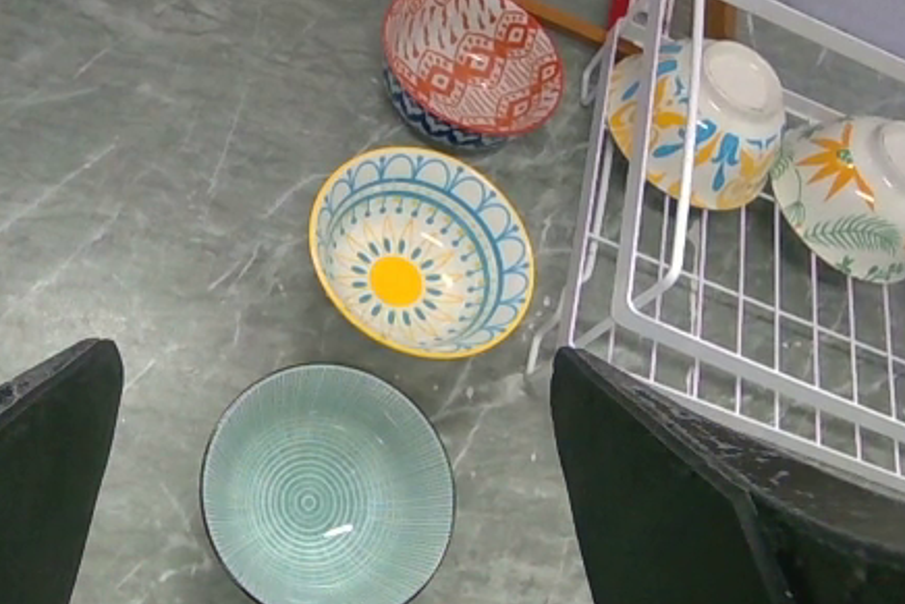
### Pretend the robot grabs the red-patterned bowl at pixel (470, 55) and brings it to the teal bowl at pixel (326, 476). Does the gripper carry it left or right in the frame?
Left.

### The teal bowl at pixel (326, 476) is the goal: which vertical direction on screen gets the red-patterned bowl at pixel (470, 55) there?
Down.

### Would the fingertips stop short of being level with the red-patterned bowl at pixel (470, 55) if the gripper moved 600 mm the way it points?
Nope.

